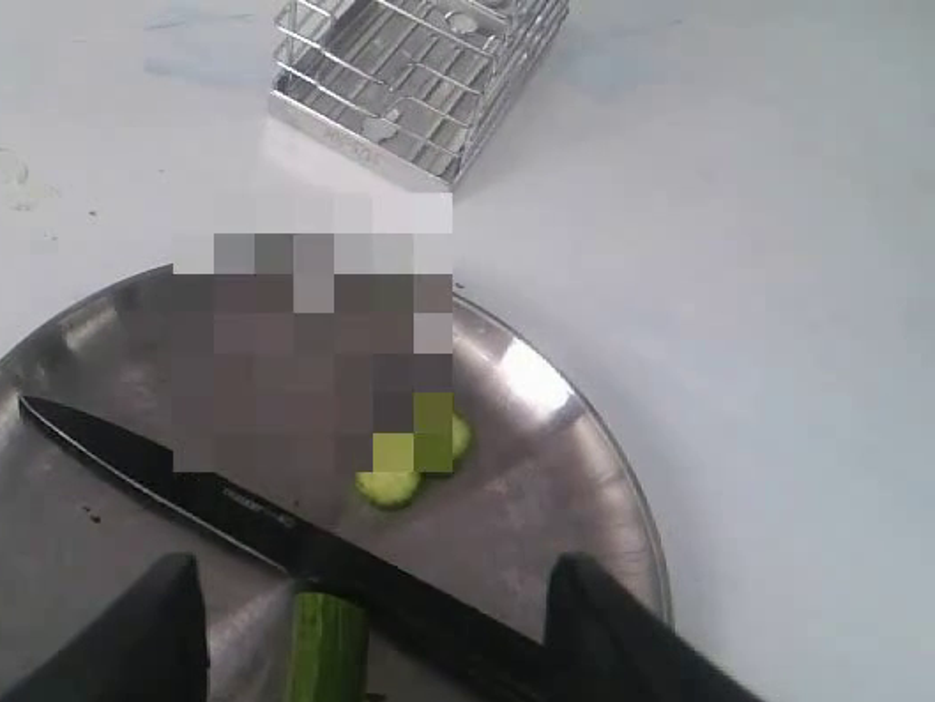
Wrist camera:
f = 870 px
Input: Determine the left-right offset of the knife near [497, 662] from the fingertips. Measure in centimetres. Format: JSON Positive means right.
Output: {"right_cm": 4.4}
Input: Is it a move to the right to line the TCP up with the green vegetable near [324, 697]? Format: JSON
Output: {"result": false}
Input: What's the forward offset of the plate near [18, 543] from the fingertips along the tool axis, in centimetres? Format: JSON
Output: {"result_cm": 15.8}
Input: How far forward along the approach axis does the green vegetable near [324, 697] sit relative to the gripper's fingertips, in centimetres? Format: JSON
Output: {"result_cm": 12.0}
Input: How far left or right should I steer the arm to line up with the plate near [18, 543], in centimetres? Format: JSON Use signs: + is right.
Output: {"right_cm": -11.9}
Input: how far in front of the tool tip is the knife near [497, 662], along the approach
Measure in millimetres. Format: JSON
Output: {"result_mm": 149}
